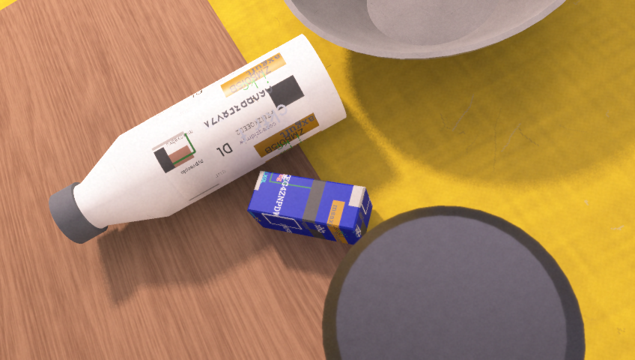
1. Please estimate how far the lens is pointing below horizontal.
About 61 degrees
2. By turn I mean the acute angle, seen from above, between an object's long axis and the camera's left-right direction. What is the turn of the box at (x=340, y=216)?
About 16 degrees
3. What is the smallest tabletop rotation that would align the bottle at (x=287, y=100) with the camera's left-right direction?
About 26 degrees
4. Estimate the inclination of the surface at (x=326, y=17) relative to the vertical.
About 41 degrees
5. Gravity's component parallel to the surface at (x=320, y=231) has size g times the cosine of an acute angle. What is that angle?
About 0 degrees
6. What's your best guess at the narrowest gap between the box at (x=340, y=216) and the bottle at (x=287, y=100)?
About 0.007 meters
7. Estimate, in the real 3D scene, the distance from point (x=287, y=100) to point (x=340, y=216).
About 0.062 meters
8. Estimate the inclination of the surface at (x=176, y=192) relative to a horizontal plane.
About 74 degrees
